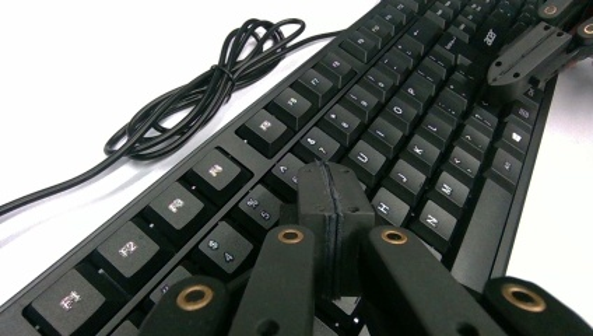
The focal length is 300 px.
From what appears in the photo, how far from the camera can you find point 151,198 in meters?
0.105

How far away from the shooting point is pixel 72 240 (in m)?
0.110

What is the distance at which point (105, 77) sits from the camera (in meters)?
0.153

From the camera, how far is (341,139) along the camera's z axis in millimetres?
135

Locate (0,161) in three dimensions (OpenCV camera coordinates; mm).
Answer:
(-118, -3, 121)

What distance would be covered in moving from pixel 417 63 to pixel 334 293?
15.3cm

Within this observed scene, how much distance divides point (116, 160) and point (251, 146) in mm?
54

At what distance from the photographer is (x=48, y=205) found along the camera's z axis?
115 mm

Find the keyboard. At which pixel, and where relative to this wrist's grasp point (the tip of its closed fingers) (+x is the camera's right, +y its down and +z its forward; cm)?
(390, 105), offset (3.8, -3.9, 3.8)

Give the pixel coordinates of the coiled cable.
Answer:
(203, 90)

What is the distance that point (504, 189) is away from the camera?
0.463ft

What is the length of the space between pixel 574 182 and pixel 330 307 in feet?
0.574

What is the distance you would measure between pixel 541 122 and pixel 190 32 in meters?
0.218

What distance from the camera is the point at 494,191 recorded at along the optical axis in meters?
0.139

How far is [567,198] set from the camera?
0.553 ft

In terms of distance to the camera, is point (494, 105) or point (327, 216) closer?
point (327, 216)

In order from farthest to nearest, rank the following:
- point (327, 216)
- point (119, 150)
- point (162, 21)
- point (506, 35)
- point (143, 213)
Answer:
point (506, 35)
point (162, 21)
point (119, 150)
point (143, 213)
point (327, 216)

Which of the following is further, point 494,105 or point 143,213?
point 494,105

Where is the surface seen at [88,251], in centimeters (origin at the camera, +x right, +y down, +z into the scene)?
(-6.4, 2.5, 9.2)
